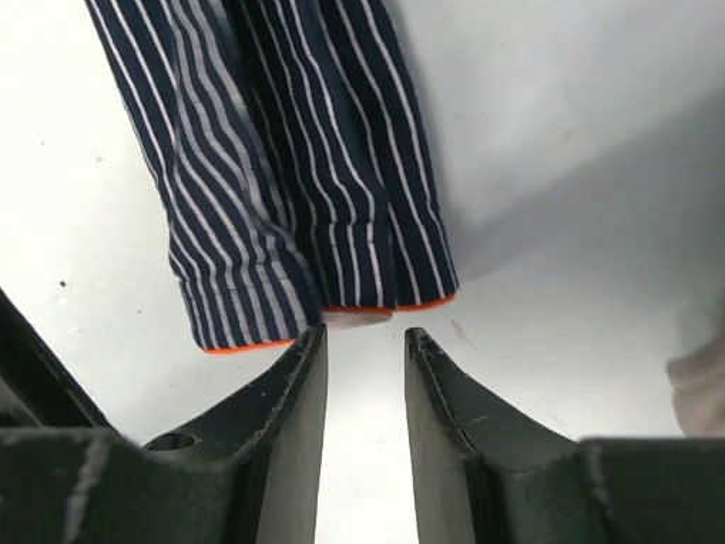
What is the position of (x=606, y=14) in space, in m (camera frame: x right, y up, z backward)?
(0.064, 0.067, -0.144)

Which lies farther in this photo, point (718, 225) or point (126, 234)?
point (126, 234)

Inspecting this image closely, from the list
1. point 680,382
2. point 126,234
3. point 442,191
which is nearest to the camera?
point 680,382

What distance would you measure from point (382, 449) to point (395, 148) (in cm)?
11.6

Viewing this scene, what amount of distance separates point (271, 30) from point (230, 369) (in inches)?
4.98

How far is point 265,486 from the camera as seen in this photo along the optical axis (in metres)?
0.061

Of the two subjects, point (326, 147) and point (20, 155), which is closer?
point (326, 147)

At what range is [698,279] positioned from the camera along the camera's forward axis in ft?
0.527

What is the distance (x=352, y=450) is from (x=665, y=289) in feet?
0.415

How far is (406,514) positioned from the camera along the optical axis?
0.728 feet

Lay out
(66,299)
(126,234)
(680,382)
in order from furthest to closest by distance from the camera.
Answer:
1. (66,299)
2. (126,234)
3. (680,382)

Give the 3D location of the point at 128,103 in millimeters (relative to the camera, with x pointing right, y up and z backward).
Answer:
(-77, 55, -183)

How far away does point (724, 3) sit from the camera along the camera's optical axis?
0.136 meters

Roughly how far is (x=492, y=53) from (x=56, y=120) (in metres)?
0.155

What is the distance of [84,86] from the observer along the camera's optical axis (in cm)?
19.4

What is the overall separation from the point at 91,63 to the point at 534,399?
0.190 m

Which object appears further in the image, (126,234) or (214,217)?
(126,234)

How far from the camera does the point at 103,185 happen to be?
0.678 feet

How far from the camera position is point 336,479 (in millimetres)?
225

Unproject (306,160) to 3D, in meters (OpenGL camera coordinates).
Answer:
(-0.017, 0.033, -0.167)

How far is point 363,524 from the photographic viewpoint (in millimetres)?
230

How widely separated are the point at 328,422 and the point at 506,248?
0.098 metres

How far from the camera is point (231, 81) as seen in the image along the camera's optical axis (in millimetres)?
155
